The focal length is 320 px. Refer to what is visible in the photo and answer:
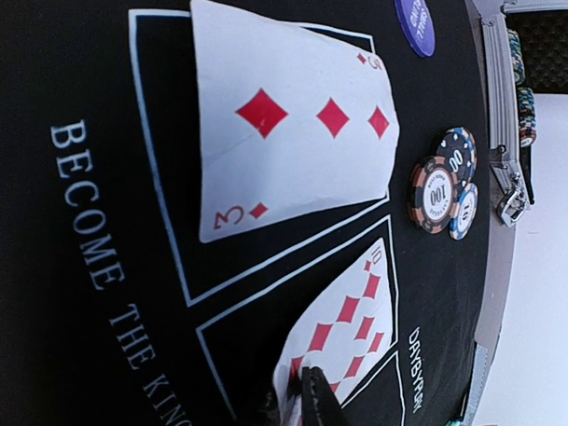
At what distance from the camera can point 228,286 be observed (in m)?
0.081

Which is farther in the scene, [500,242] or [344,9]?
[500,242]

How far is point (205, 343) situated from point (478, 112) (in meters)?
0.246

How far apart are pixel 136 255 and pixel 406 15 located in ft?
0.521

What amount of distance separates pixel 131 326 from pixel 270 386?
0.132 feet

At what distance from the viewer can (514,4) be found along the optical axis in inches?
10.13

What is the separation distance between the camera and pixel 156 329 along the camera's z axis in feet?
0.217

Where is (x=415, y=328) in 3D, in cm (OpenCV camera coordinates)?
(7.5, 6.6, 16.2)

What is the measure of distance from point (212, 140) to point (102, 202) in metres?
0.027

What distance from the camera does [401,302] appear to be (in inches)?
5.74

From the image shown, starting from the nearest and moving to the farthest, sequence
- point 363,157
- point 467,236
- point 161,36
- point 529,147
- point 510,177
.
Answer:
point 161,36 → point 363,157 → point 467,236 → point 510,177 → point 529,147

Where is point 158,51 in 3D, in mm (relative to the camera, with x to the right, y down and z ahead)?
(-28, -36, 60)

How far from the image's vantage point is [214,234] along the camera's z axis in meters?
0.075

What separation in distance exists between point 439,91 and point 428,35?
34 mm

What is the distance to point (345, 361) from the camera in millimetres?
113

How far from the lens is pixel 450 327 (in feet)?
0.662

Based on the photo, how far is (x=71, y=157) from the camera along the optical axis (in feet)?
0.168

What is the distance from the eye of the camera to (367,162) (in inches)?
4.33

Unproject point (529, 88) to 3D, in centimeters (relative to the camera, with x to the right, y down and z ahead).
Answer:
(38.9, -19.8, 37.0)

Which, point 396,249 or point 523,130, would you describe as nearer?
point 396,249

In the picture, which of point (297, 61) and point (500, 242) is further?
point (500, 242)

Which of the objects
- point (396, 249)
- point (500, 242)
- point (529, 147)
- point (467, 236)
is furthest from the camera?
point (529, 147)

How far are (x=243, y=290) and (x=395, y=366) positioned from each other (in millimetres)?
116
